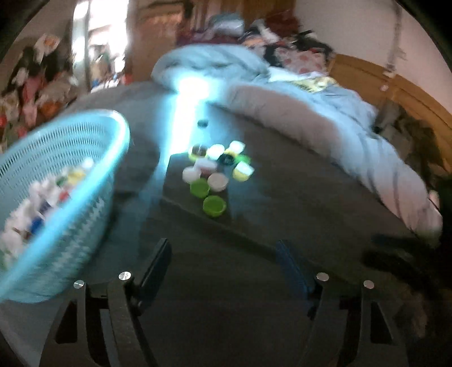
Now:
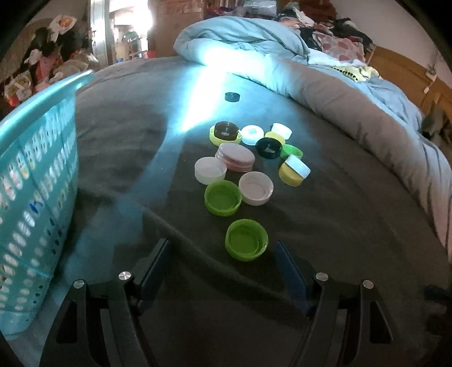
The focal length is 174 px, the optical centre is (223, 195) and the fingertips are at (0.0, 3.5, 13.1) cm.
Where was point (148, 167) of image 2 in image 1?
[142, 183]
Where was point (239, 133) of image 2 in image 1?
[207, 151]
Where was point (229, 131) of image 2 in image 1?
[201, 150]
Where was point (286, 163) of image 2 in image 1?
[236, 168]
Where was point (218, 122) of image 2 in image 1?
[194, 145]
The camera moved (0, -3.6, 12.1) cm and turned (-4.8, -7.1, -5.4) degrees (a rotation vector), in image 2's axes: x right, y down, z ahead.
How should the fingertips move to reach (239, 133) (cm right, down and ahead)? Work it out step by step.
Match in image 1: (207, 151)
Lens distortion: small
Without the rotation = (207, 151) rotated by (4.8, 7.1, 5.4) degrees = (233, 135)
Disparity in x = 233 − 239 = -6 px, too small to triangulate
Estimated depth ≈ 20.9 cm
Right of the camera ≈ 2.1 cm
Down from the camera ≈ -7.7 cm
From the fingertips = (right, down, depth) − fingertips = (2.1, -7.7, 20.9) − (0.0, 3.5, 13.1) = (2.1, -11.2, 7.8) cm
Is that point where the fingertips would close? no
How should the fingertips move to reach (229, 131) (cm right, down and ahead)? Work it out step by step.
Match in image 1: (201, 150)
Lens distortion: small
Without the rotation = (201, 150) rotated by (4.8, 7.1, 5.4) degrees = (227, 134)
Disparity in y = 134 − 131 = 3 px, too small to triangulate
Estimated depth ≈ 20.4 cm
Right of the camera ≈ 0.8 cm
Down from the camera ≈ -7.8 cm
From the fingertips = (right, down, depth) − fingertips = (0.8, -7.8, 20.4) − (0.0, 3.5, 13.1) = (0.8, -11.3, 7.3) cm
Is that point where the fingertips would close? no
